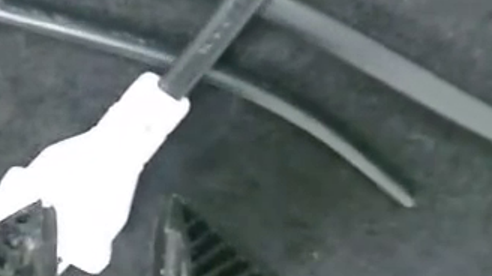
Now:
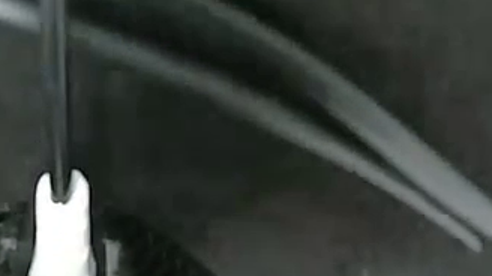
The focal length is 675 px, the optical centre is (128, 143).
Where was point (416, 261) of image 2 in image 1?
[362, 232]
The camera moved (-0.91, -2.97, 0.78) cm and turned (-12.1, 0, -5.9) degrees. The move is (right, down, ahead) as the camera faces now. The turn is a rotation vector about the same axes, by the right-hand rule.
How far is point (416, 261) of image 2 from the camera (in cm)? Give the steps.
Same point in image 1: (362, 232)
Lens distortion: small
Without the rotation = (362, 232) rotated by (12.1, 0, 5.9) degrees = (357, 112)
Parallax in y = 112 - 261 = -149 px
Pixels from centre = 112 - 143 = -31 px
Depth = (focal length * move down - pixels from centre * move ahead) / parallax = (675 * (-2.97) - (-31) * 0.78) / (-149) = (-2004.75 - (-24.18)) / (-149) = -1980.57 / (-149) = 13.3 cm
